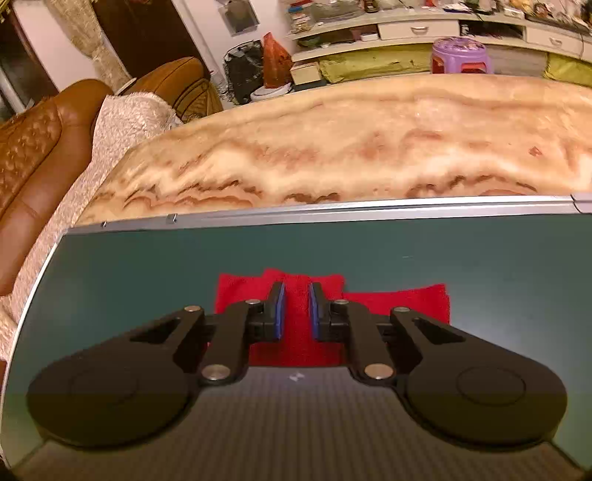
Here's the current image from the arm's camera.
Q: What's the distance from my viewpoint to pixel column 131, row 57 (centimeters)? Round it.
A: 181 centimeters
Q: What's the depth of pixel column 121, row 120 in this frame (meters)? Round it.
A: 1.00 meters
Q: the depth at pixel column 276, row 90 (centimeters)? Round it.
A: 152 centimeters
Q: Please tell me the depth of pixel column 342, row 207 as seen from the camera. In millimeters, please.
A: 228 millimeters
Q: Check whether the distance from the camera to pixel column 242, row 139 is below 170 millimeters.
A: no
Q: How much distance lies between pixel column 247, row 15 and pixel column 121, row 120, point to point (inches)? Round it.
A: 45 inches
